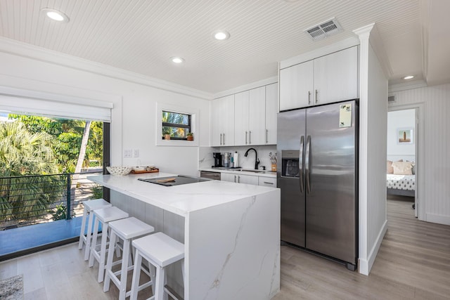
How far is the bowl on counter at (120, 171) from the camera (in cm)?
279.5
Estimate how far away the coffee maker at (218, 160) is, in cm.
440.2
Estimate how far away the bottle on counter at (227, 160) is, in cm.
438.3
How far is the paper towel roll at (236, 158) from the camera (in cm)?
423.0
